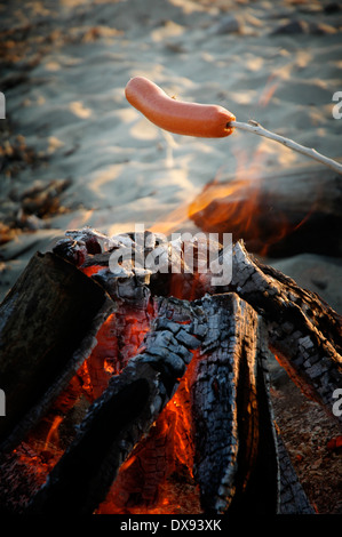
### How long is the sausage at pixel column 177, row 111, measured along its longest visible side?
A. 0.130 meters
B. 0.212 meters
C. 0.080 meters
A

